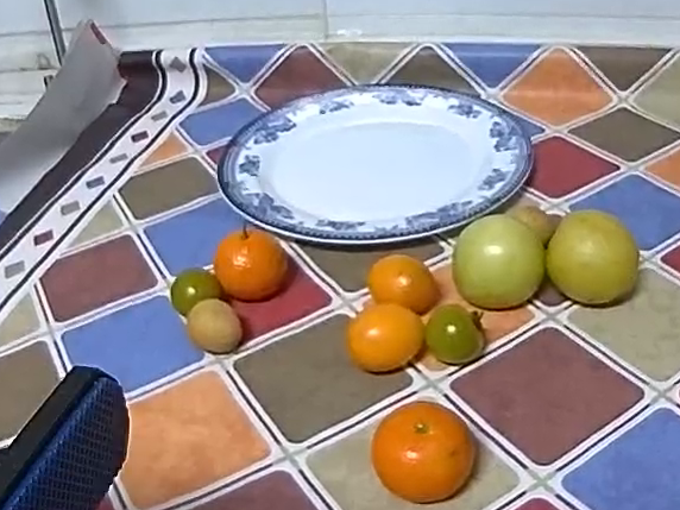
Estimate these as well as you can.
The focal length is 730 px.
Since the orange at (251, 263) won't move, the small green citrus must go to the left in the image to meet it.
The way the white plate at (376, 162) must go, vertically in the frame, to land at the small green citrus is down.
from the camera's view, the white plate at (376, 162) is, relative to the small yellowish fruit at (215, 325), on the right.
